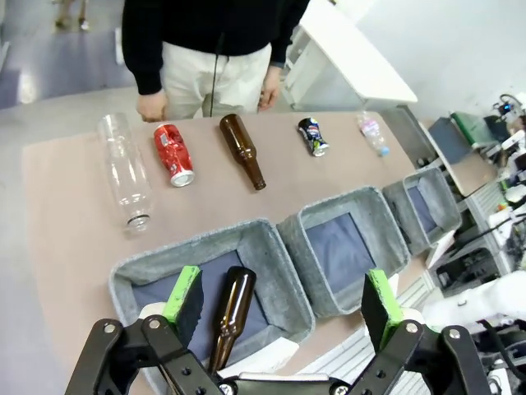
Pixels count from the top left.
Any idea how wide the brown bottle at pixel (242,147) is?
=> 5.0 centimetres
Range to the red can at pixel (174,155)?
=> 56.9 centimetres
